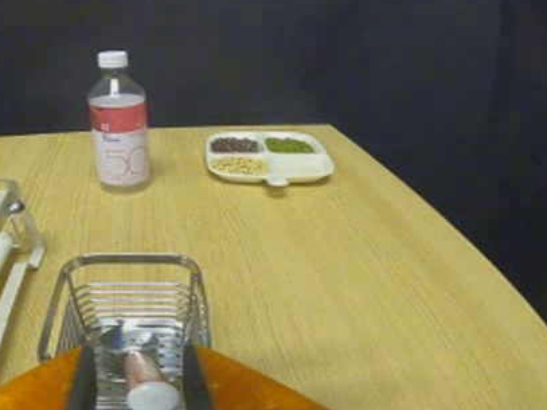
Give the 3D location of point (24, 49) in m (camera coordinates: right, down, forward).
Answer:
(-0.348, -0.272, 0.535)

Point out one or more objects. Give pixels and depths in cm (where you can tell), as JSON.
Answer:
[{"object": "spoon", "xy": [140, 369]}, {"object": "wooden table", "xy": [393, 295], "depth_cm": 35.8}]

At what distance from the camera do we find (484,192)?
87.9cm

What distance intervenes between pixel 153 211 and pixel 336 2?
482 mm

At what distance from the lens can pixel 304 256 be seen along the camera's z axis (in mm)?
393

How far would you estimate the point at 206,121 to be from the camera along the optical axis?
67.3cm

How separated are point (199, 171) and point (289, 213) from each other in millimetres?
129

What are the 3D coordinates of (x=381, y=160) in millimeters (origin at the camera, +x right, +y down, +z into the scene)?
(198, -88, 781)

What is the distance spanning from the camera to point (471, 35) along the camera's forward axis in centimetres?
69.4

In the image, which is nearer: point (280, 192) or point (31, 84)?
point (280, 192)

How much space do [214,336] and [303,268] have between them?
112 mm

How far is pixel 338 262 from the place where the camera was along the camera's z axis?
38.9 centimetres

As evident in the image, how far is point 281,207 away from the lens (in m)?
0.46

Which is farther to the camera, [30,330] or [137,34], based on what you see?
[137,34]

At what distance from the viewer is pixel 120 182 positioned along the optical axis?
0.44m

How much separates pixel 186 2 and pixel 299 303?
1.630 feet

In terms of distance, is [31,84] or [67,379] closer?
[67,379]

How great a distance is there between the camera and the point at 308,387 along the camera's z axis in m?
0.27
